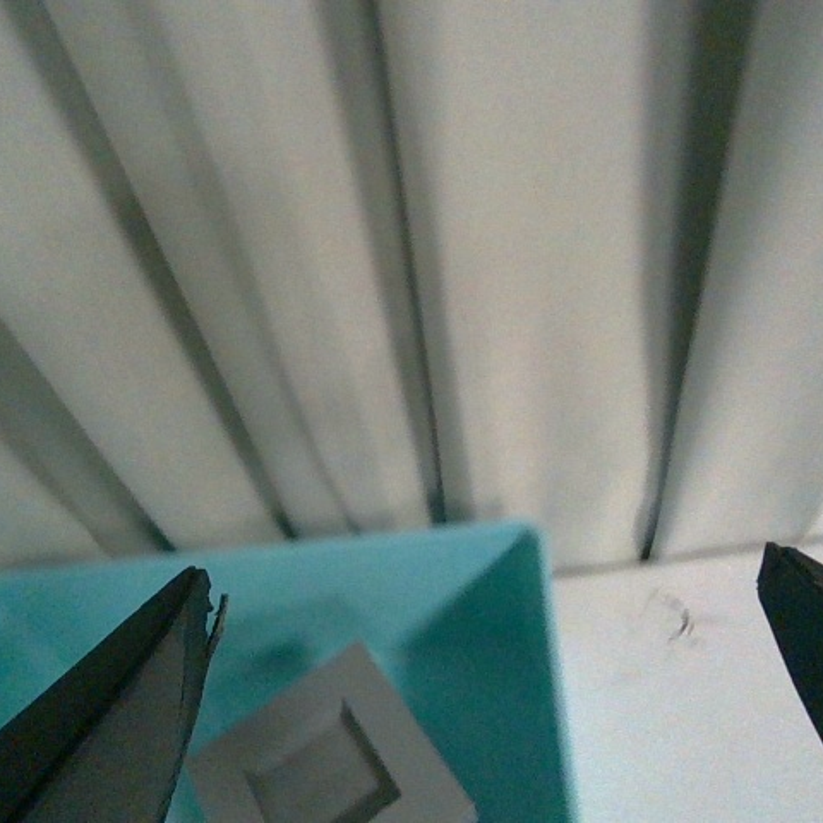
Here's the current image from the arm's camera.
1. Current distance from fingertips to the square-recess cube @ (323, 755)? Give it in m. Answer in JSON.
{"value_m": 0.210}
